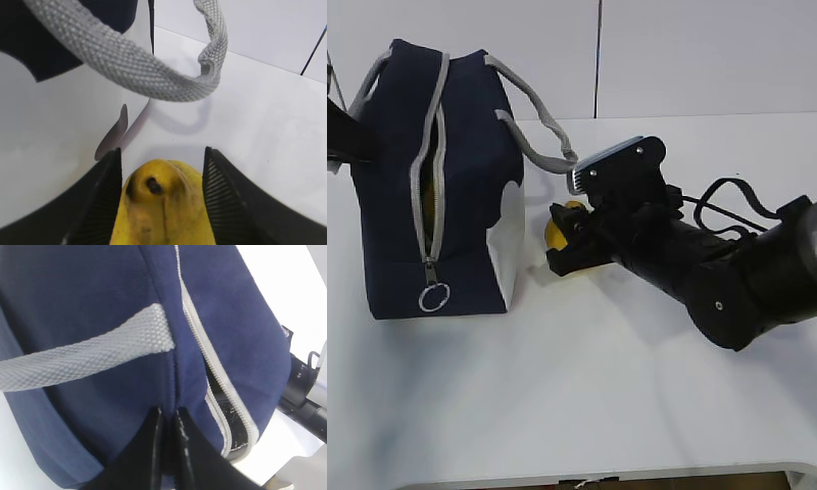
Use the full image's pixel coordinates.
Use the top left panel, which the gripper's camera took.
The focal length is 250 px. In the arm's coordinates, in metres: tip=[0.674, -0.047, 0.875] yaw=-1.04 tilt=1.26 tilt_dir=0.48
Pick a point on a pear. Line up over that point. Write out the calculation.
Pear: pixel (163, 203)
Spot straight below the gripper: (160, 171)
Error right in the image ≈ 0.003 m
Error up in the image ≈ -0.013 m
Image right, in the arm's axes = (cos(yaw), sin(yaw)) = (cos(-1.04), sin(-1.04)) = (0.506, -0.862)
Image up, in the arm's axes = (-sin(yaw), cos(yaw)) = (0.862, 0.506)
Move = error right × image right + error up × image up = 0.003 × (0.506, -0.862) + (-0.013) × (0.862, 0.506) = (-0.010, -0.009) m
Goal = tip + move = (0.674, -0.047) + (-0.010, -0.009) = (0.664, -0.056) m
Distance to move = √((-0.010)² + (-0.009)²) = 0.013 m
Already lined up (within 0.02 m)? 0.013 < 0.02, so yes
